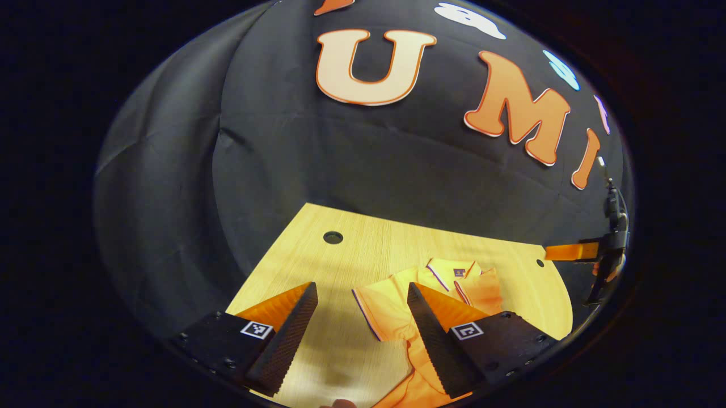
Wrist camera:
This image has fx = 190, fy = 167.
Which of these is closer to the viewer: the bench at (317, 266) or the spot at (310, 184)?
(A) the bench at (317, 266)
(B) the spot at (310, 184)
Answer: A
Let me check the distance from the spot at (336, 113) to the bench at (317, 266).
(A) 46.5 cm
(B) 30.5 cm
(C) 20.0 cm
Answer: A
need distance the spot at (269, 275) to the spot at (310, 184)
(A) 36.6 cm
(B) 76.9 cm
(C) 17.4 cm
Answer: A
Could you check if the spot at (336, 113) is closer to the camera than 100 cm?
(A) No
(B) Yes
Answer: B
How far does the spot at (269, 275) lie from the point of view of this shot?
(A) 34.9 cm
(B) 54.6 cm
Answer: A
